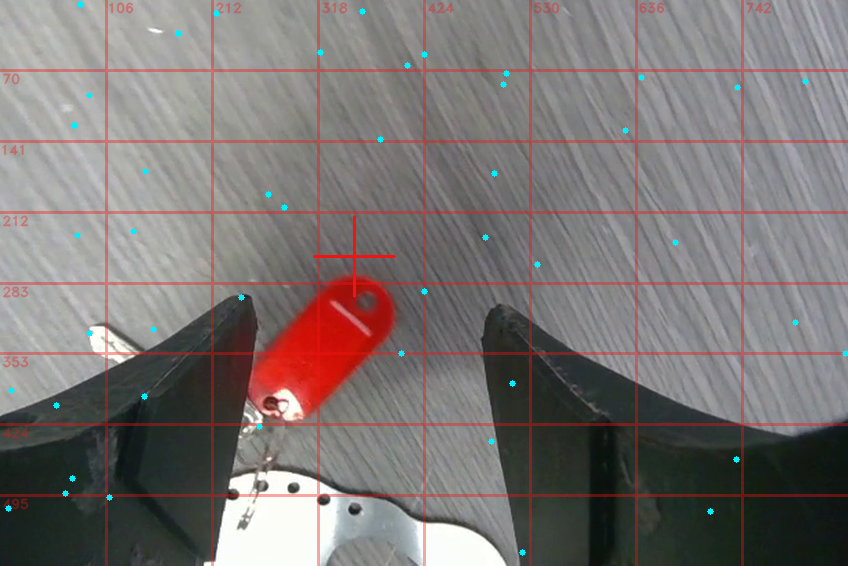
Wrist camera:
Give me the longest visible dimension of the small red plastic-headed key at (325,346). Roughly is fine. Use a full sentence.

Measured along its longest side, the small red plastic-headed key at (325,346) is about 5cm.

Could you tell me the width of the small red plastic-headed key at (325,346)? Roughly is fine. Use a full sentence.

To grasp the small red plastic-headed key at (325,346), the gripper must open about 2cm.

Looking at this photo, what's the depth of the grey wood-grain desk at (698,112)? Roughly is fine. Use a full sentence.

The photo places the grey wood-grain desk at (698,112) at a depth of 16cm.

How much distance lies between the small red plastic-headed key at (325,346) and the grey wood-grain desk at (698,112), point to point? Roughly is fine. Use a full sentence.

Between the small red plastic-headed key at (325,346) and the grey wood-grain desk at (698,112), the distance is 12cm.

